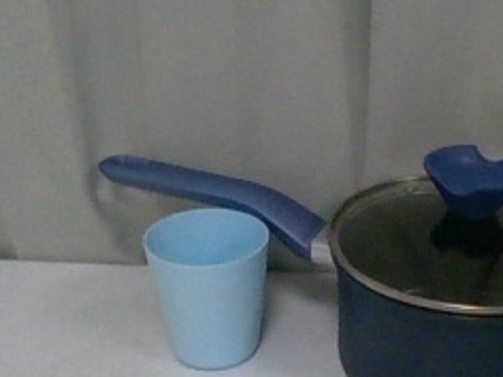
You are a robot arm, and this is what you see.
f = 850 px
If the blue cup at (222, 241) slid steadily rightward across the picture while the saucepan at (427, 303) stayed put, would their side-to-side gap shrink at first? -> yes
If a tool must reach the saucepan at (427, 303) from the side facing the blue cup at (222, 241), is that right or left, from the camera's view? -> left
If you slide a card upward over the picture from the bottom, which of the saucepan at (427, 303) or the blue cup at (222, 241) disappears sooner? -> the saucepan
